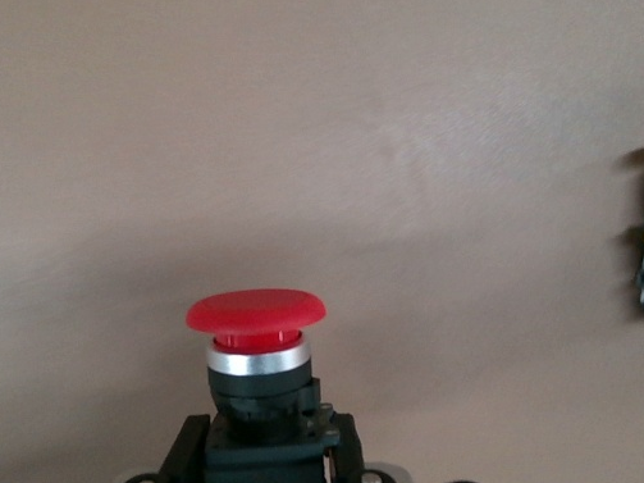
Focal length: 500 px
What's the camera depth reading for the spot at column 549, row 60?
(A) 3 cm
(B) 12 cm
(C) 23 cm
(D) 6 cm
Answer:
C
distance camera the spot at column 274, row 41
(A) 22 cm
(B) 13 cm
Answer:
A
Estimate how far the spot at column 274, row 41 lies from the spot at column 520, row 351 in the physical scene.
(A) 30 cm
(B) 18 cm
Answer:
B
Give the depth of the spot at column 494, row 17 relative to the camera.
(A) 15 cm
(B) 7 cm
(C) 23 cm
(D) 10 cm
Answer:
C
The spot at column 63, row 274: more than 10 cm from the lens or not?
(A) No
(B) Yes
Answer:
B
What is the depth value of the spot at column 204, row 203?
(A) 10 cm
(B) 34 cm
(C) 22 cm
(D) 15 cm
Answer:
C
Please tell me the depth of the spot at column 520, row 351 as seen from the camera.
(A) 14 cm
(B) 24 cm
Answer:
B
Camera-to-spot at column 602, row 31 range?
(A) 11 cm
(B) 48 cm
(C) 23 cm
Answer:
C
